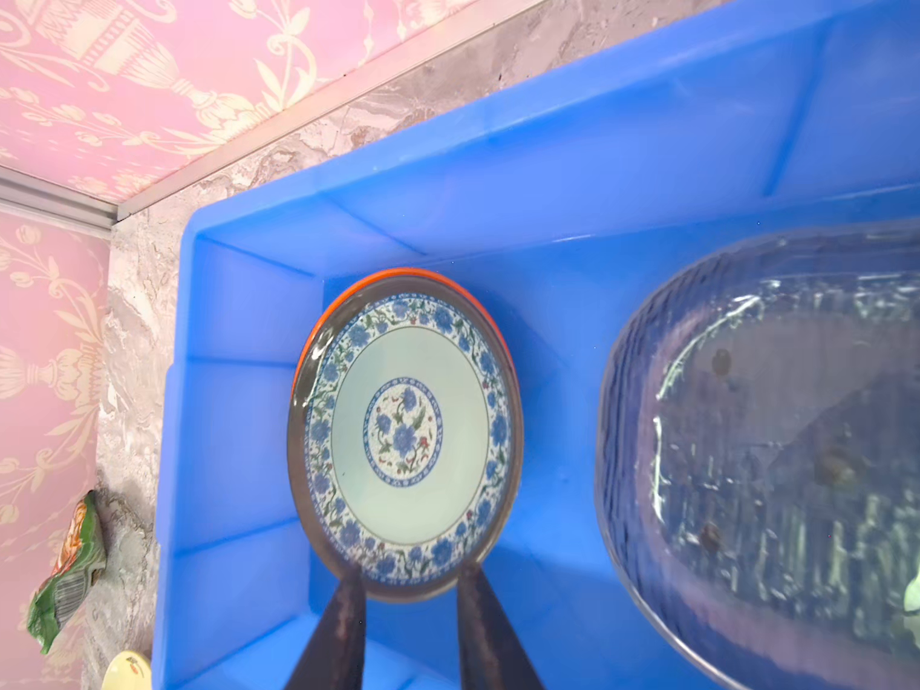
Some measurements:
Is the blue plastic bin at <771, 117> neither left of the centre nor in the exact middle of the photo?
yes
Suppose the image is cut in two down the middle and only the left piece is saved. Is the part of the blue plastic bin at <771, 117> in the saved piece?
no
